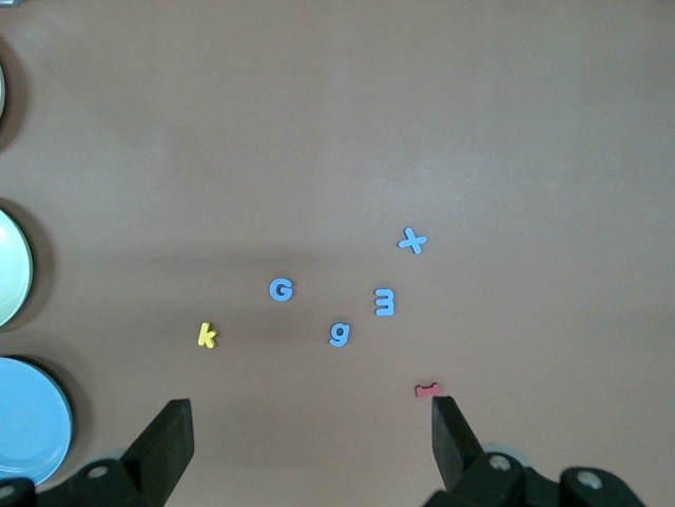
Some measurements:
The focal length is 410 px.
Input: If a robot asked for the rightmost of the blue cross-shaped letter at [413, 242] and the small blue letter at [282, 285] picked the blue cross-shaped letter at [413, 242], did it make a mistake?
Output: no
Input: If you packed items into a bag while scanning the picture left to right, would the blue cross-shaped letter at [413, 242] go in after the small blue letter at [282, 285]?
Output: yes
